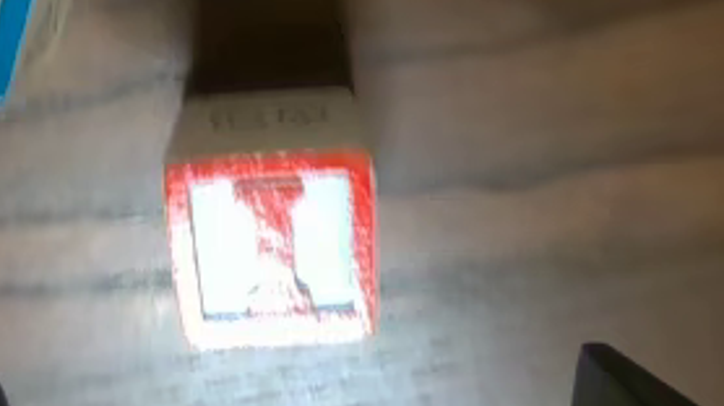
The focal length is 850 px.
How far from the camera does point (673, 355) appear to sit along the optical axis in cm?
17.3

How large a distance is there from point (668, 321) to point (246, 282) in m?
0.09

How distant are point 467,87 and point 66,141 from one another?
70mm

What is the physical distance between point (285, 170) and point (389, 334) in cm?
5.8

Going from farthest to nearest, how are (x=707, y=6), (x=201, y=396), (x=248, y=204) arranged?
(x=201, y=396) > (x=707, y=6) > (x=248, y=204)

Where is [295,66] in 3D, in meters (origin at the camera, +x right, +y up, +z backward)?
(-0.011, 0.023, -0.142)

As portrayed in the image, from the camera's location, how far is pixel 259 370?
165 mm

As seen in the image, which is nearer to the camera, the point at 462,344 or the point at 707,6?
the point at 707,6

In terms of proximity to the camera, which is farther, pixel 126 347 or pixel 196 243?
pixel 126 347

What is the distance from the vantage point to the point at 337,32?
140 mm

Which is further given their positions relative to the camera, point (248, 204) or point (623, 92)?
point (623, 92)

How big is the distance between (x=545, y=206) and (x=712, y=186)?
0.098ft

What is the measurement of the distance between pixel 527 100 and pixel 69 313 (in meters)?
0.09

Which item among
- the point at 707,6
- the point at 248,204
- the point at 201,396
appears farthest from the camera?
the point at 201,396

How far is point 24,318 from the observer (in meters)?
0.16

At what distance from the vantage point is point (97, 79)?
0.455ft

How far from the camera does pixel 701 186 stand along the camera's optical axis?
0.521 ft

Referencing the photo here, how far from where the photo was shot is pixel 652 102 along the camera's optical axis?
0.15 m

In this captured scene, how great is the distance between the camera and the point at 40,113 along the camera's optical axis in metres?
0.14

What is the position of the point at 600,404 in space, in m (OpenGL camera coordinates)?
(0.024, -0.021, -0.093)

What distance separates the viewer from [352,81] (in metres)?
0.14

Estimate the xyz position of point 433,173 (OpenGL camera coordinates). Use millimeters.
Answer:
(12, 6, -152)

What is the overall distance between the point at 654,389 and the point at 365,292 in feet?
0.16
